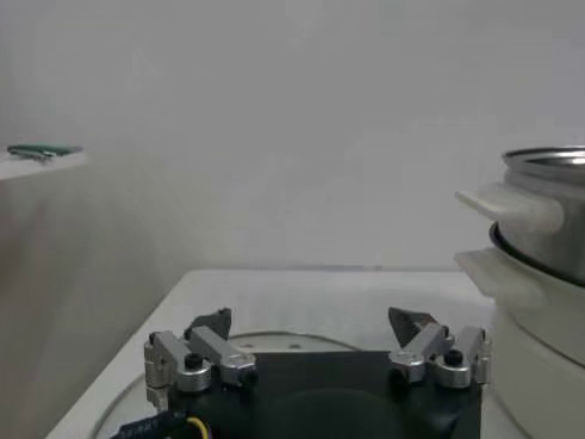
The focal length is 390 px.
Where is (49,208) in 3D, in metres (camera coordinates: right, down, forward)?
(-0.429, -0.020, 0.684)

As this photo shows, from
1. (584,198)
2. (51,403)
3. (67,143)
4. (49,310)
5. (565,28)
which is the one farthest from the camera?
(51,403)

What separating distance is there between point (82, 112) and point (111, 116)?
4.9 cm

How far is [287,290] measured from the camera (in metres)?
0.593

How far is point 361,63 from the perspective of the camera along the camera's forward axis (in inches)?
23.29

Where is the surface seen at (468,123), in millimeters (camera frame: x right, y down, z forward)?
(271, -147, 601)

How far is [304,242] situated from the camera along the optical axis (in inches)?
26.31

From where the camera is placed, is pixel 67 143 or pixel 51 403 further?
pixel 51 403

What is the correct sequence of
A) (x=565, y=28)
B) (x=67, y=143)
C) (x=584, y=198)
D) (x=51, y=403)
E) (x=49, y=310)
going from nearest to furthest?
(x=584, y=198), (x=565, y=28), (x=67, y=143), (x=49, y=310), (x=51, y=403)

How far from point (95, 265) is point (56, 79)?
32.0cm

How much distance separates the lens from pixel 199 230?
0.676m

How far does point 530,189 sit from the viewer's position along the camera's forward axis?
0.279 m

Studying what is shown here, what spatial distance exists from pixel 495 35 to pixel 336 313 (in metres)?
0.460

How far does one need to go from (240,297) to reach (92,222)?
31.8 centimetres

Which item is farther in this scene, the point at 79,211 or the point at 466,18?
the point at 79,211

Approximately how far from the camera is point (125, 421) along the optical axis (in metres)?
0.340

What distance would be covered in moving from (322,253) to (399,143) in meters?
0.219

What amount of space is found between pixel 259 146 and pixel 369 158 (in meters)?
0.179

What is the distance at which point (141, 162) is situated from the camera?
65.4 cm

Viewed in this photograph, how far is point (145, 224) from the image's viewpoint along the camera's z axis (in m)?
0.681

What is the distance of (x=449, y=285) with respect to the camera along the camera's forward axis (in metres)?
0.598

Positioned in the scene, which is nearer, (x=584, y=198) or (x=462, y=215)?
(x=584, y=198)

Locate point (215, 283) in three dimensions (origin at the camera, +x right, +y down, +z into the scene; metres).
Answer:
(-0.123, 0.101, 0.622)
